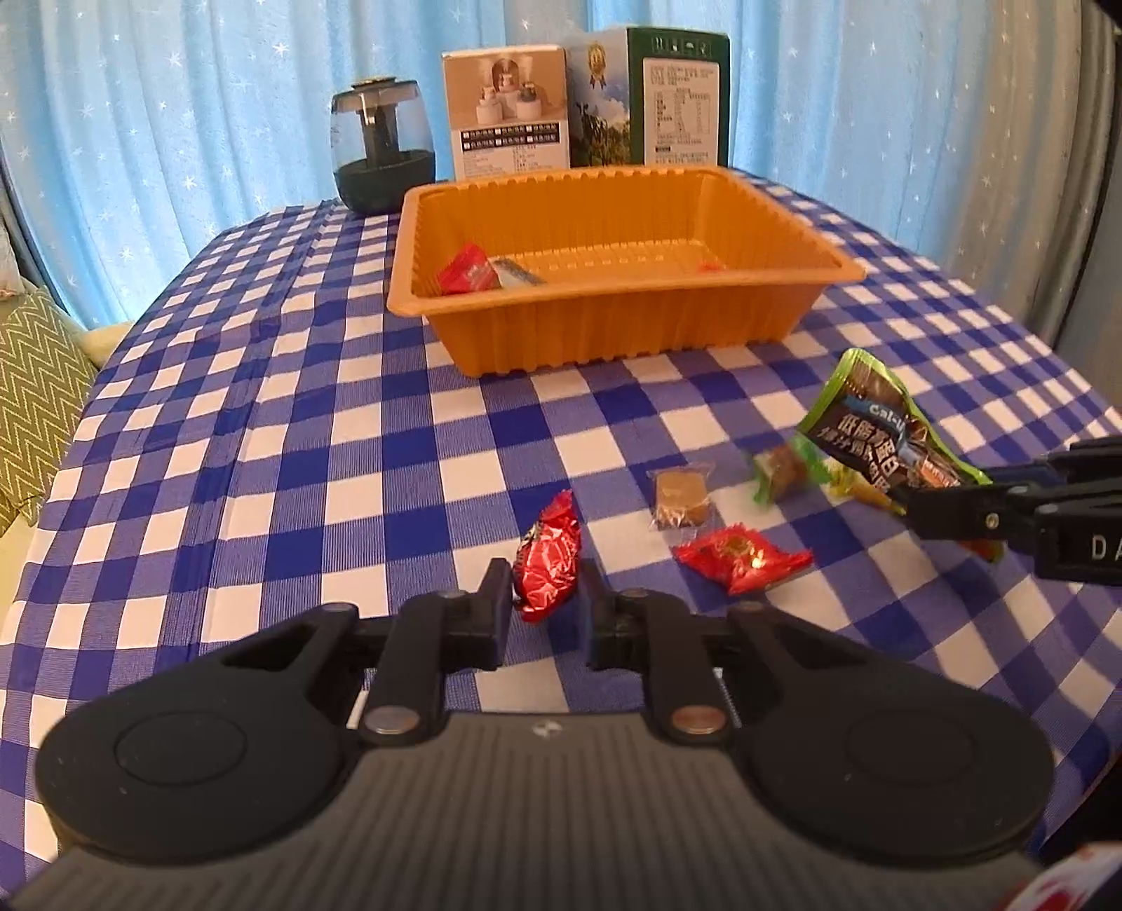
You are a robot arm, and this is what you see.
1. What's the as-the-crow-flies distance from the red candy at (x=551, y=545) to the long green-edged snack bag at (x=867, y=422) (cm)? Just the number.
12.8
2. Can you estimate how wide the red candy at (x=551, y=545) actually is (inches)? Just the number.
0.7
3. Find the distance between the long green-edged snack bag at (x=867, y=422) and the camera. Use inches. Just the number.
6.8
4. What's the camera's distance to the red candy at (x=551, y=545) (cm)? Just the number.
15.1
